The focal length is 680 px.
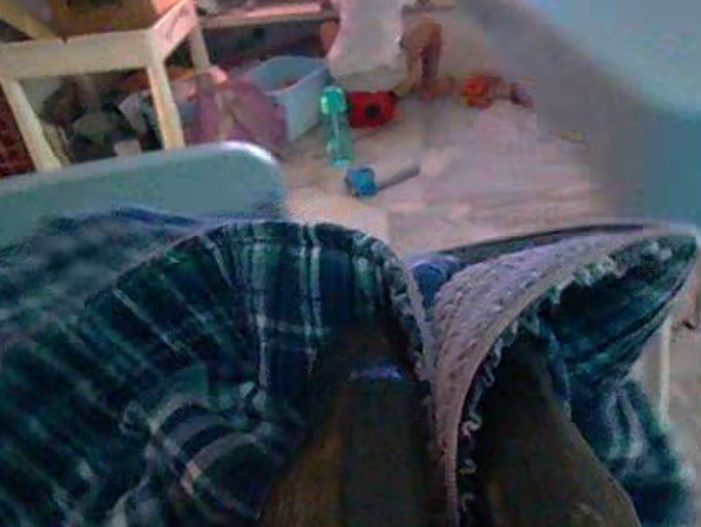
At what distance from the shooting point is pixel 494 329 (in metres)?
0.07

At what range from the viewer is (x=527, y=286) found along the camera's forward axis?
7.6 centimetres

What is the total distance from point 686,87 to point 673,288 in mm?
154

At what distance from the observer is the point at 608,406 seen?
0.337ft

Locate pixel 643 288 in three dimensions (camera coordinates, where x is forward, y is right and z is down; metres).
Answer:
(0.092, 0.041, 0.004)

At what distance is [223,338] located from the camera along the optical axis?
0.361 ft

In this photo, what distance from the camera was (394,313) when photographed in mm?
80

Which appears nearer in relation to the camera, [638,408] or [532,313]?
[532,313]

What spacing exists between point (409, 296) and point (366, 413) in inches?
0.87

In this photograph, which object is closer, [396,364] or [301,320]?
[396,364]

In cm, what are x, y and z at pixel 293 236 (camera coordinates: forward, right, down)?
(10.1, -0.8, -0.4)

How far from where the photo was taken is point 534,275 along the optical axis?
0.258 ft

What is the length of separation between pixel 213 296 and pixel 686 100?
0.559 ft

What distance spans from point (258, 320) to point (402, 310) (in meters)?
0.03

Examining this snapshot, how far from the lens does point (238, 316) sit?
0.11m

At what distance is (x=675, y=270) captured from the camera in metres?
0.09

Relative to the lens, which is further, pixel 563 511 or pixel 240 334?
pixel 240 334

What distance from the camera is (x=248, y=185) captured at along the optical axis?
464 mm

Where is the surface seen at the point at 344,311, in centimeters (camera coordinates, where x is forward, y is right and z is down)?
(9.6, -0.1, 0.7)

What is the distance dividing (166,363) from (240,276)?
22mm
